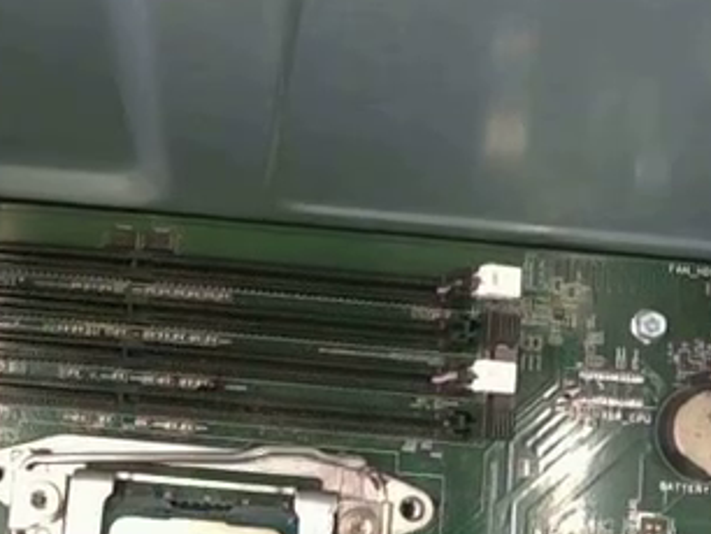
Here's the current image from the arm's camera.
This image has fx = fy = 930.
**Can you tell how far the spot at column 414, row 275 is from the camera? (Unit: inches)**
The depth is 8.5in.

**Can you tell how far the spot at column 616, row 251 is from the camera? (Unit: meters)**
0.228m, roughly.

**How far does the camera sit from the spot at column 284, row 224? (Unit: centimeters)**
It's about 21.6cm away.

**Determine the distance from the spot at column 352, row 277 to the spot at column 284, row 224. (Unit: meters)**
It's about 0.020m.

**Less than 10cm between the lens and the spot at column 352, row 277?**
no

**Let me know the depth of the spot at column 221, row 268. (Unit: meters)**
I'd say 0.210m.

